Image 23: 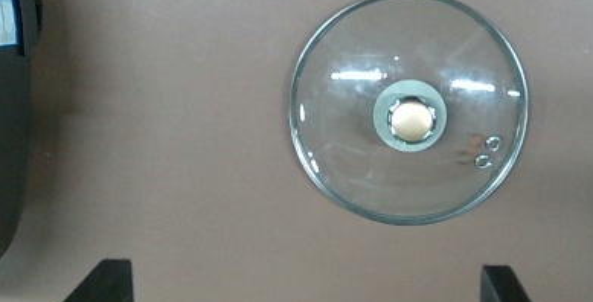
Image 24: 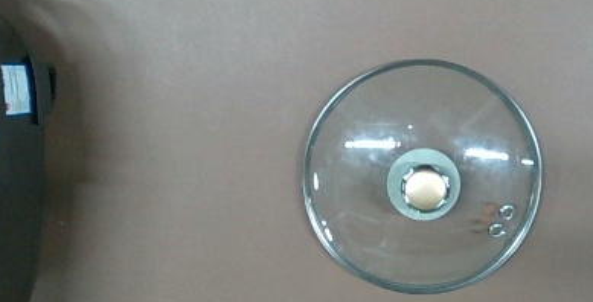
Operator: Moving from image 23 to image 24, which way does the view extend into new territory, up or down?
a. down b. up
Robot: b
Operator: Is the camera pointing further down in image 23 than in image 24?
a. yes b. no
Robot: a
